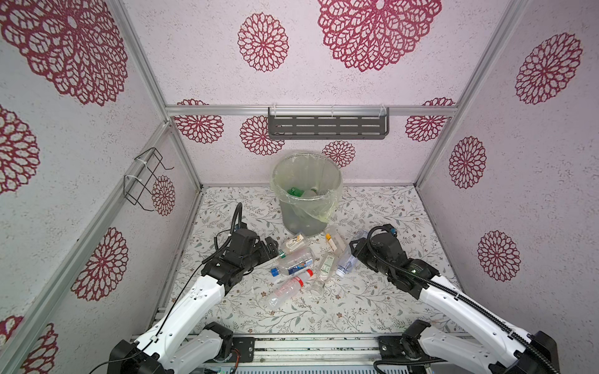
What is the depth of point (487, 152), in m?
0.831
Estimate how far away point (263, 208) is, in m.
1.137
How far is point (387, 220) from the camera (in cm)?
109.7
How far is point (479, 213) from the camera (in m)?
0.874
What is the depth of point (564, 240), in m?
0.592
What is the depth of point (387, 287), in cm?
88.9
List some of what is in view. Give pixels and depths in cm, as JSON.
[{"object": "green plastic bin liner", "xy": [312, 184], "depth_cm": 105.4}, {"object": "grey mesh waste bin", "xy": [307, 185], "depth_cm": 105.6}]
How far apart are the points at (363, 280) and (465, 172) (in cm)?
60.9
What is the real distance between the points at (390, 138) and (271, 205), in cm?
65.0
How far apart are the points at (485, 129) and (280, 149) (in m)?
0.810
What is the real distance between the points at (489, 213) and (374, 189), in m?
0.500
